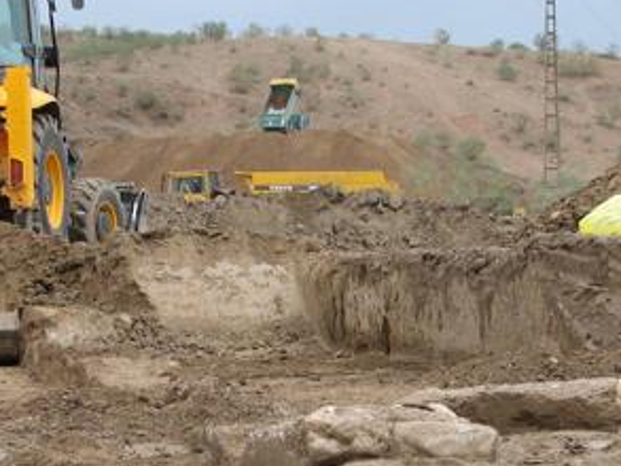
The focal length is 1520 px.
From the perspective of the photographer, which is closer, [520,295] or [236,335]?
[520,295]

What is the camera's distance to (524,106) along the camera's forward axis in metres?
59.9

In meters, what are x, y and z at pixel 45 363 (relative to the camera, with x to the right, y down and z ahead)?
(-1.60, 0.79, 9.12)

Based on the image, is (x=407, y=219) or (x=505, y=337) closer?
(x=505, y=337)

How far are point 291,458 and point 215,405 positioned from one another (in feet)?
8.07

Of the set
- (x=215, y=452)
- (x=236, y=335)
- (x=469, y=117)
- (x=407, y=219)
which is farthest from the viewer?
(x=469, y=117)

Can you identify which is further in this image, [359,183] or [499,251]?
[359,183]

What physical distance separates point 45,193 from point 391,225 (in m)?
9.96

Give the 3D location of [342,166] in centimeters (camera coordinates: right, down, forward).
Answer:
(72, -152, 3469)

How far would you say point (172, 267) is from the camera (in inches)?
456

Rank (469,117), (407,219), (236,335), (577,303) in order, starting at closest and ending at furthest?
(577,303)
(236,335)
(407,219)
(469,117)

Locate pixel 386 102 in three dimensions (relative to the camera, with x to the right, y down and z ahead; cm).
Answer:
(280, -480, 5629)

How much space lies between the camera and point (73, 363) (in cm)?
845

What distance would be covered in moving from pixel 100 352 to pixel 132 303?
2021 millimetres

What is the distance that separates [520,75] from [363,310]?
55.6 m

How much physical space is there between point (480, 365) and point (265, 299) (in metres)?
4.05

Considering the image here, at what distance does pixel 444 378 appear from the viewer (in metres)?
8.03

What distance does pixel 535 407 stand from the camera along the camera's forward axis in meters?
5.13

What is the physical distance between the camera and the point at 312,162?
116 feet

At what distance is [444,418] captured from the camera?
13.4 feet

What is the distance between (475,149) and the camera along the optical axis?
1856 inches

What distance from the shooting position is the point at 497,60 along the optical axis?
221ft

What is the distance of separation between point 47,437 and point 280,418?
91cm
